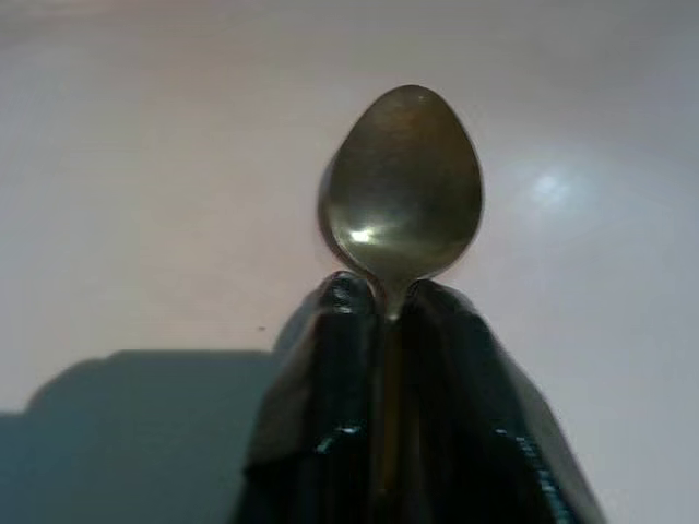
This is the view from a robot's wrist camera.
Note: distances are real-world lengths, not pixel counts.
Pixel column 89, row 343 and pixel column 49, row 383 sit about 1.2 cm from each other.
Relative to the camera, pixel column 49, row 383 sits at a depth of 10.5 cm.
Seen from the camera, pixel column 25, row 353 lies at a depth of 11.0 cm.
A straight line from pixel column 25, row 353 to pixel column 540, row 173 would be 14.6 cm long.
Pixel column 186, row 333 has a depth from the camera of 11.1 cm.
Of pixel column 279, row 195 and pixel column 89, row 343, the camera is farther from pixel column 279, row 195.
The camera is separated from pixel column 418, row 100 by 13.5 cm.
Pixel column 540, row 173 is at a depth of 13.1 cm.
